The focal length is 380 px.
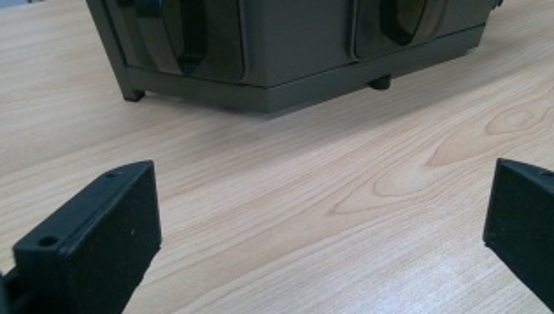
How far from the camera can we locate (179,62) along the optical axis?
194 millimetres

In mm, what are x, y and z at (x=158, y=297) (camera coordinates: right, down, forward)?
(-46, 54, 148)

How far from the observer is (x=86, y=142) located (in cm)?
22.6

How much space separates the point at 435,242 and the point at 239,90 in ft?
0.428

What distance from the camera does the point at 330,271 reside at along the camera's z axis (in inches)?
6.03

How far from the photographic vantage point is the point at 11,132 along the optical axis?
0.781 feet

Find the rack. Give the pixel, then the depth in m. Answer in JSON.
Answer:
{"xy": [295, 23], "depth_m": 0.197}

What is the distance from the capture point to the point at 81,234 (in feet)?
0.214

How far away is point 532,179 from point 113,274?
88 millimetres

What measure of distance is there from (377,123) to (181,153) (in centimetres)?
11.6

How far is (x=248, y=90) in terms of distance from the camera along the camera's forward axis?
8.56 inches

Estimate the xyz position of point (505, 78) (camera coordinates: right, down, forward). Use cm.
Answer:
(15.8, -5.5, 25.9)

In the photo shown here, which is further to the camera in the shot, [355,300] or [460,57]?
[460,57]

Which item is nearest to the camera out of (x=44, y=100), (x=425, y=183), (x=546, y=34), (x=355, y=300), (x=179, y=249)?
(x=355, y=300)

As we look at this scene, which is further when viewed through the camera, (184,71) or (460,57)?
(460,57)

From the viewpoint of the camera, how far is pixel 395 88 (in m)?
0.256

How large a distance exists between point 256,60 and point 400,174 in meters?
0.096

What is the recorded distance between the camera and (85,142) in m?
0.226
